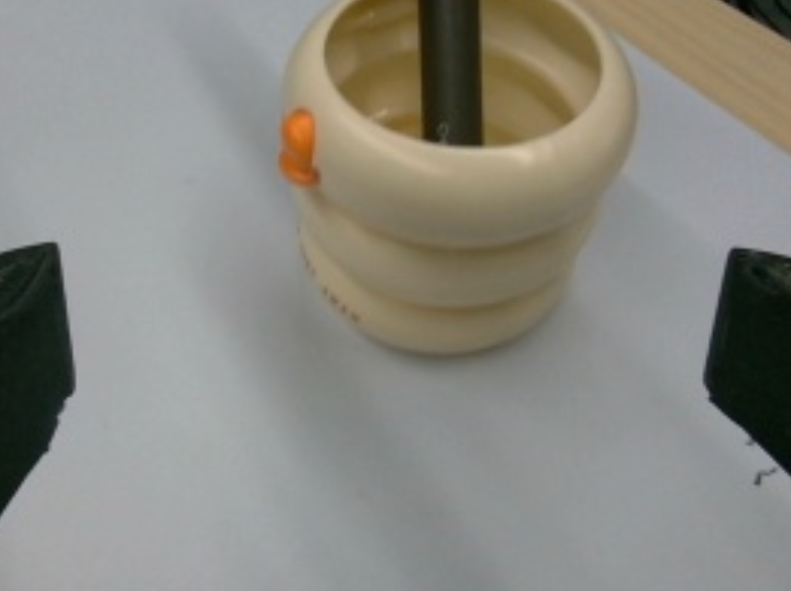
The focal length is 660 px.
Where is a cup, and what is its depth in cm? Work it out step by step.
Position in the image: (443, 228)
Opposite edges: (280, 162), (622, 162)
Apparent size = 622 - 280 = 342 px
Real size: about 9.2 cm
Depth = focal length * real size / apparent size = 660 * 9.2 / 342 = 17.8 cm
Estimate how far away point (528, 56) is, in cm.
22.1
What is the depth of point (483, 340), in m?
0.221
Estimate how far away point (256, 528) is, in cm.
20.5
